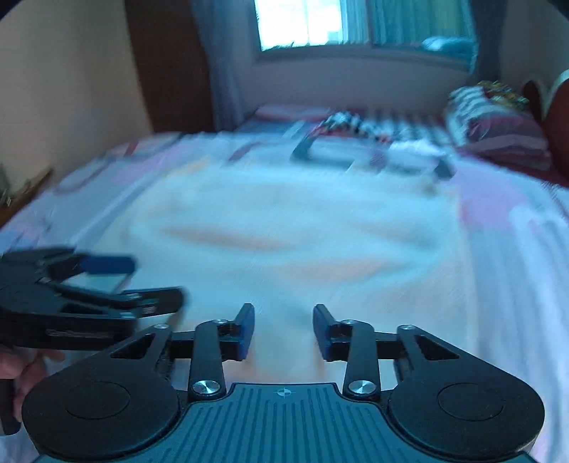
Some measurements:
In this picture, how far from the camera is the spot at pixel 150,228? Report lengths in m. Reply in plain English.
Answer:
In camera coordinates, the spot at pixel 150,228 has a depth of 0.281 metres.
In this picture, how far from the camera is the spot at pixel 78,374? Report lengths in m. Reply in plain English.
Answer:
In camera coordinates, the spot at pixel 78,374 has a depth of 0.048 metres.
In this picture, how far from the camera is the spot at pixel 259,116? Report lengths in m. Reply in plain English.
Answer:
In camera coordinates, the spot at pixel 259,116 has a depth of 1.629 metres.
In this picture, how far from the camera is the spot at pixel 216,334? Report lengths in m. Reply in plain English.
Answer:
In camera coordinates, the spot at pixel 216,334 has a depth of 0.085 metres.
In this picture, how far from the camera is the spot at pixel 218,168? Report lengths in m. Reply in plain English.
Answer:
In camera coordinates, the spot at pixel 218,168 has a depth of 0.388 metres.
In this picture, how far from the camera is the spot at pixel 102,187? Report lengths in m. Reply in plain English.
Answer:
In camera coordinates, the spot at pixel 102,187 has a depth of 0.413 metres.
